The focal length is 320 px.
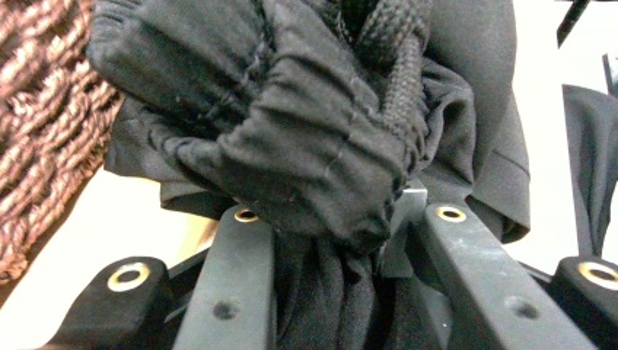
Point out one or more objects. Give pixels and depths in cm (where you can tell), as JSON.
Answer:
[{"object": "thick braided cord", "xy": [397, 66]}, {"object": "waistband cloth", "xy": [321, 166], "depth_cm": 6.4}]

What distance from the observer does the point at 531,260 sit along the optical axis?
4.55 inches

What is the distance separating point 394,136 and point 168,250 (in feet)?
0.336

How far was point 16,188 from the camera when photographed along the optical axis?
0.353 ft

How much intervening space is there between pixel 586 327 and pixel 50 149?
16.0cm

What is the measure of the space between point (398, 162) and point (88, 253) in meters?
0.126

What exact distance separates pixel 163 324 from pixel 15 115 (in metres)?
0.092

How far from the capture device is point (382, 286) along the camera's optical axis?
85 mm

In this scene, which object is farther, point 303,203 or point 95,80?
point 95,80

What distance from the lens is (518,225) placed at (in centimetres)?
11.8

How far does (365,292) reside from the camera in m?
0.080

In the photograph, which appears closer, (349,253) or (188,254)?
(349,253)

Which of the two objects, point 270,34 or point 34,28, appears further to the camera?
point 34,28

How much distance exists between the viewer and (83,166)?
0.433ft

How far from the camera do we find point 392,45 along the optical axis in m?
0.070

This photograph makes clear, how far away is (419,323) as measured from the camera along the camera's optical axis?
0.077 m

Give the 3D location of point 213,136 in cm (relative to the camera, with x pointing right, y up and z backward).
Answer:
(-2.0, 0.8, -6.6)

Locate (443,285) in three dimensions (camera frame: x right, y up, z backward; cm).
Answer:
(2.8, -2.3, -6.6)
